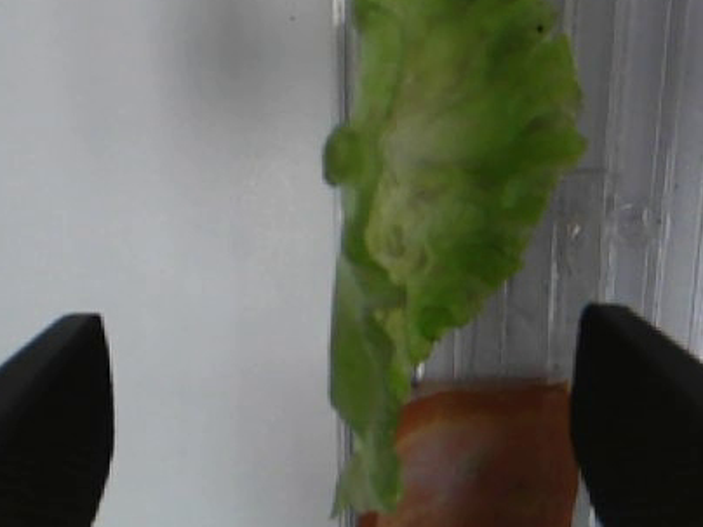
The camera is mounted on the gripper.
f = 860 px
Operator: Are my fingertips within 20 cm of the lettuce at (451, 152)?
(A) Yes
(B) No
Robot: (A)
